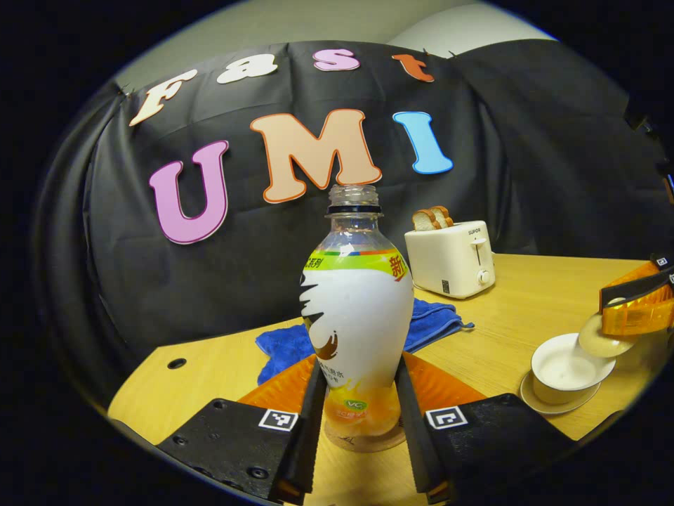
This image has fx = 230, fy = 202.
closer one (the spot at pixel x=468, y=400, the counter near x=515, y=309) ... The spot at pixel x=468, y=400
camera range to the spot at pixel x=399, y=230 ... 70.2cm
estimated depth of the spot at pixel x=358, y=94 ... 61.5cm
